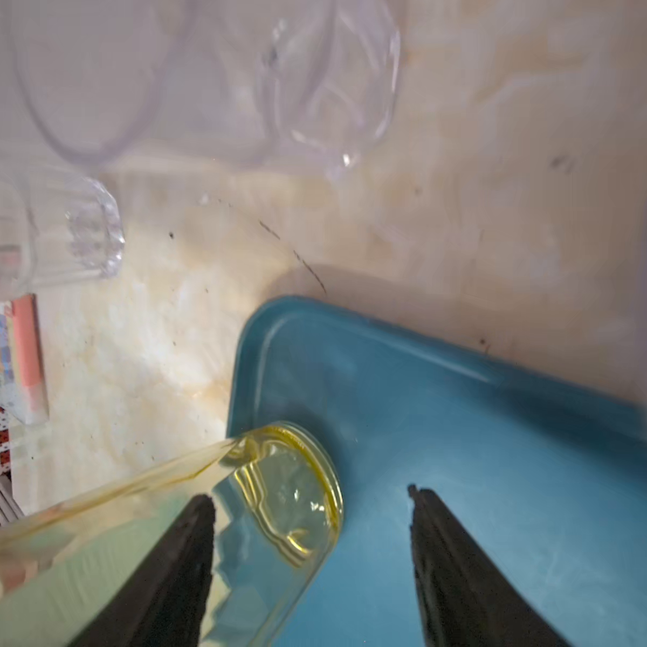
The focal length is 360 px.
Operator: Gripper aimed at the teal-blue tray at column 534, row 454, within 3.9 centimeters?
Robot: No
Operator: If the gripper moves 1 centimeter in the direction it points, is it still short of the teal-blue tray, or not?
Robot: Yes
